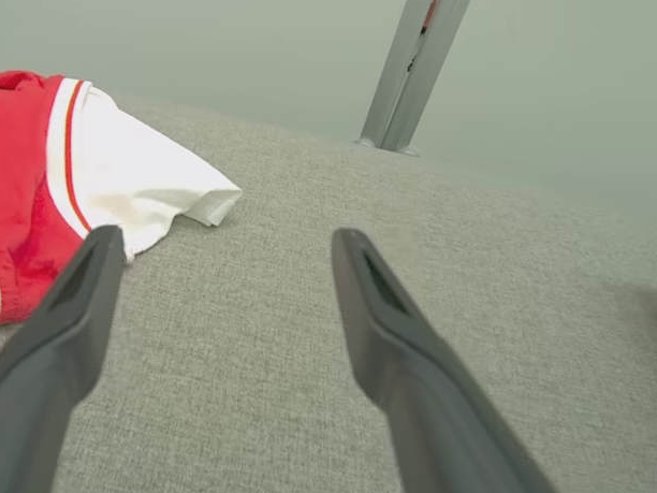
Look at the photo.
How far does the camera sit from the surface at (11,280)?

Estimated at 0.199 metres.

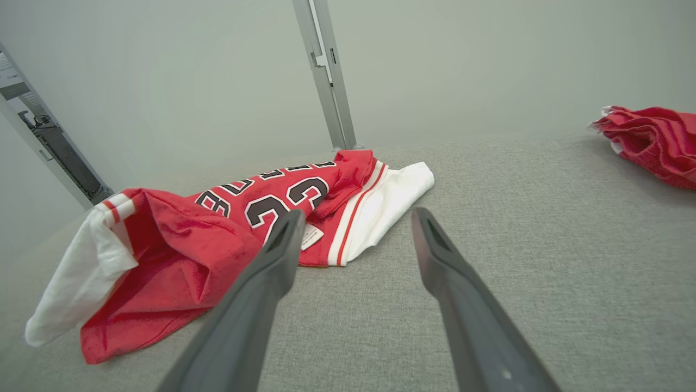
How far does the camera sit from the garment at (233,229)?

Estimated at 0.215 metres.

